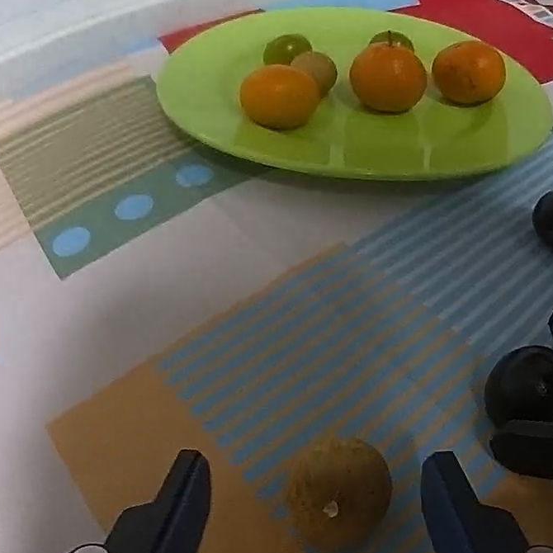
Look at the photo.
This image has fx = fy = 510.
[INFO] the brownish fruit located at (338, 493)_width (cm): 2.6
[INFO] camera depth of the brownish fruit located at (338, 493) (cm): 11.1
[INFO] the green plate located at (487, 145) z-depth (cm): 21.4
